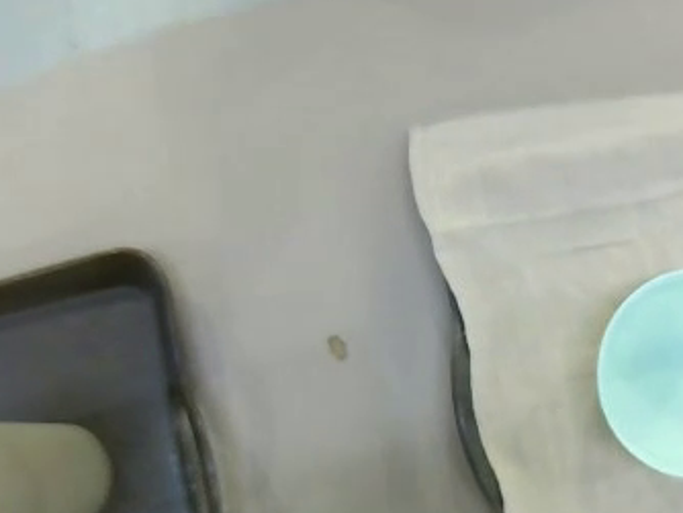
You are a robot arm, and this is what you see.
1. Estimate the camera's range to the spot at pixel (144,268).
17.3 inches
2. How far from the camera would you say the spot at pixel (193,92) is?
18.7 inches
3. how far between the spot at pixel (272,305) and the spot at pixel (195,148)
4.5 inches
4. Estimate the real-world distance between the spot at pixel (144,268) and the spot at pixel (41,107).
5.7 inches
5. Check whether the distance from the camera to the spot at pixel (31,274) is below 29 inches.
yep
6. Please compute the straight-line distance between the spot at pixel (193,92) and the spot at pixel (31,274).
6.1 inches
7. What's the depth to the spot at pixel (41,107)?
18.8 inches
